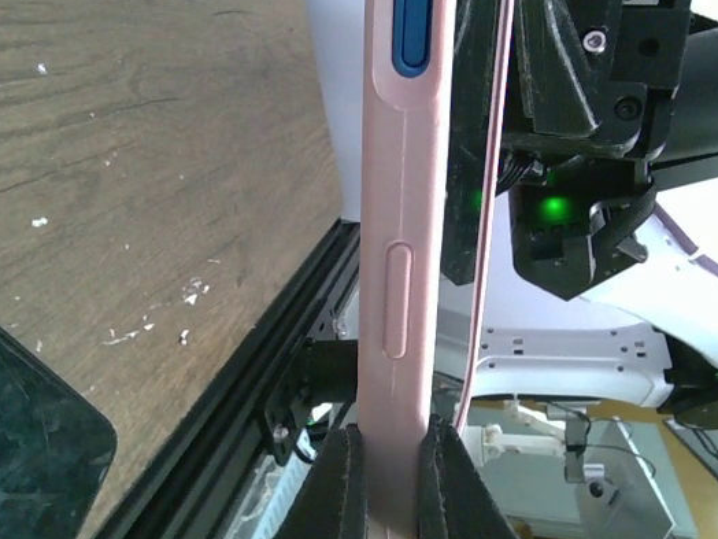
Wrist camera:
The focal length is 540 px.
Determine the distance from the surface at (710, 199) to the surface at (202, 424). I need it in inches. Round it. Number only.
26

Work out how far the surface at (140, 165) is from the camera's viewpoint. I need it in inches. Round it. Number only.
14

In terms of distance from the camera, does the surface at (398, 276) exceed the surface at (202, 424)? (Y/N)
N

Please report the distance between the lens and the surface at (404, 110). I need it in inches. Round it. Number only.
3

In this picture, how far from the camera is the surface at (710, 199)? I need it in inches. Round it. Number only.
26

is the surface at (104, 445) closer than 30 inches to the camera
(Y/N)
Y

The surface at (593, 499) is how far from the camera? I need it in inches. Round it. Number only.
38

